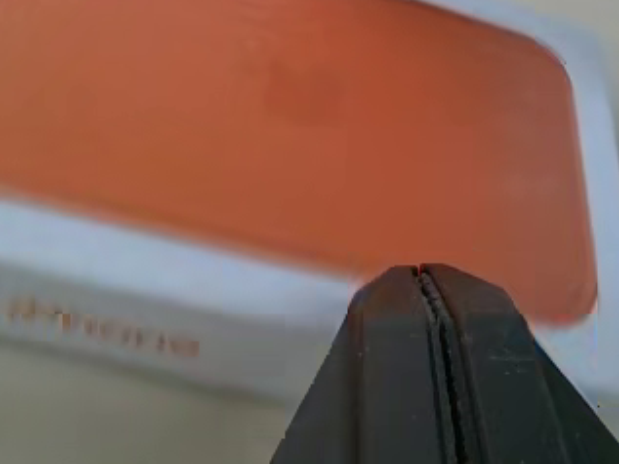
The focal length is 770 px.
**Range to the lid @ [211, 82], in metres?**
0.145 metres

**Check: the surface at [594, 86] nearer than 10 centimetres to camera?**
no

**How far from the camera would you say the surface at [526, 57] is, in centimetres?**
18.7 centimetres

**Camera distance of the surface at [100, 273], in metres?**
0.113 metres

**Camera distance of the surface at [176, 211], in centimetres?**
12.4 centimetres

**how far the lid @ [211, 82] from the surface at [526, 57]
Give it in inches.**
3.3 inches

